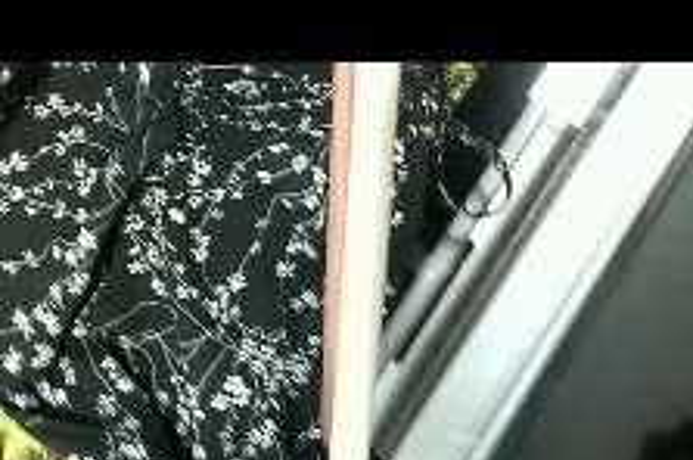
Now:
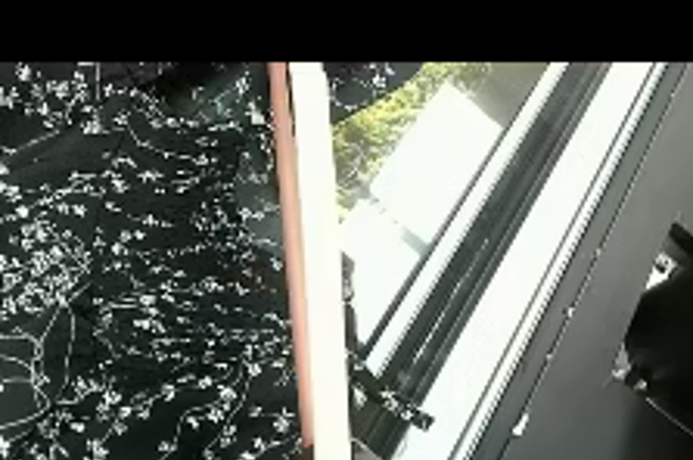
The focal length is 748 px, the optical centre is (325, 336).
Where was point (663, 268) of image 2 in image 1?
out of view
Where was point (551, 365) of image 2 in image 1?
out of view
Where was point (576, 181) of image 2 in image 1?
out of view
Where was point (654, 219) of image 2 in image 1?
out of view
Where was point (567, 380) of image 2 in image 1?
out of view
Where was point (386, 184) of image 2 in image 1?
out of view
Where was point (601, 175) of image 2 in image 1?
out of view
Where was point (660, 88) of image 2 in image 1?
out of view
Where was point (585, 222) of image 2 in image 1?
out of view
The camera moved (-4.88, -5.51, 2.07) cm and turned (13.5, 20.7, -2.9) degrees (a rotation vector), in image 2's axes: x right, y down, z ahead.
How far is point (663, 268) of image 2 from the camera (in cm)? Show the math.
Same point in image 1: out of view, so can't triangulate
Depth by eye ~ 49.1 cm
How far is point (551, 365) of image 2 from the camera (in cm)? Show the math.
Same point in image 1: out of view, so can't triangulate
Depth by eye ~ 41.7 cm
